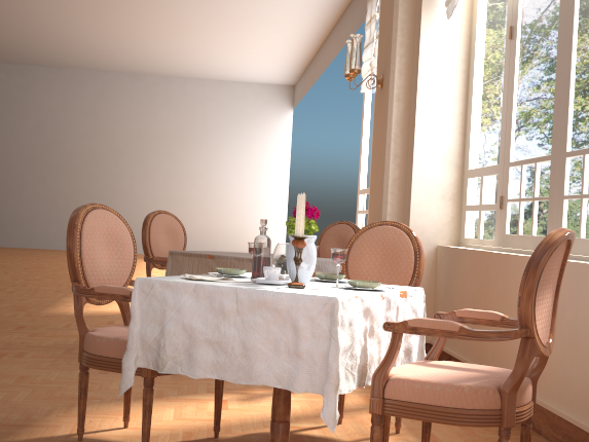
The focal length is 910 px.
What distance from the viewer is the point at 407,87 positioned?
6.29 meters

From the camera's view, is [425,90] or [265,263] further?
[425,90]

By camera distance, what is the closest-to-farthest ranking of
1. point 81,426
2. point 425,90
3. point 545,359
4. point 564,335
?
point 545,359 < point 81,426 < point 564,335 < point 425,90

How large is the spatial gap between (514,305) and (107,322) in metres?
3.96

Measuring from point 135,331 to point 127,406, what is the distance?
0.81m

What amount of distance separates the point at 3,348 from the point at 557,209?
3.51 m

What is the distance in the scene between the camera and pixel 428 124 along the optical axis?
241 inches

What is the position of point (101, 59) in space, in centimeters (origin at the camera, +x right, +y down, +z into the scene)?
(-393, -330, 1871)

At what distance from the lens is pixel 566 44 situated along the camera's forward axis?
4437 mm

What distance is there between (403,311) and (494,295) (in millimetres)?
1709

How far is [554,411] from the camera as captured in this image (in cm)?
390

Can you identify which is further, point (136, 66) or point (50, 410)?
point (136, 66)

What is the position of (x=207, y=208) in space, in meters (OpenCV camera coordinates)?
(-1.95, -0.29, 20.51)

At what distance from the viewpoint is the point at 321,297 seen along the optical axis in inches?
111

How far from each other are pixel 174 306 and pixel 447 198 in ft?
11.2

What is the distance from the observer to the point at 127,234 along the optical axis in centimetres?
385

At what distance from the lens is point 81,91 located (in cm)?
2024

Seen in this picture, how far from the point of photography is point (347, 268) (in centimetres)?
415

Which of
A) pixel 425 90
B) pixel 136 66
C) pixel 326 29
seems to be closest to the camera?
pixel 425 90

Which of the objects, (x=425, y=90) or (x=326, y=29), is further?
(x=326, y=29)

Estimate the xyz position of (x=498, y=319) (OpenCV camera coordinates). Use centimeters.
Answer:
(71, 34, 318)

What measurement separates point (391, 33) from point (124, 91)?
14.7 metres

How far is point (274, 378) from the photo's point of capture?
2877mm
